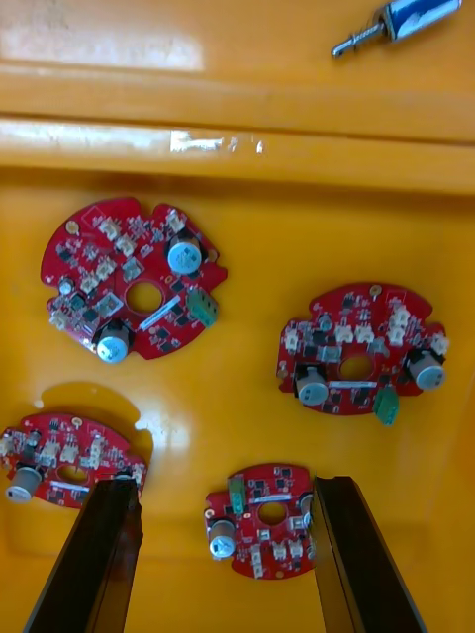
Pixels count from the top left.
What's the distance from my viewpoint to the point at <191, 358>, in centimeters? 23 centimeters or so.
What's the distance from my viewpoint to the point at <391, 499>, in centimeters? 27 centimeters or so.
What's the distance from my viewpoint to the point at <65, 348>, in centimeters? 22 centimeters or so.
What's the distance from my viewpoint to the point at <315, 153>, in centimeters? 13 centimeters or so.
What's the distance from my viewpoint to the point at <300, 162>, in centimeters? 13 centimeters or so.
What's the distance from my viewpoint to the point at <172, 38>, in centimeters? 17 centimeters or so.
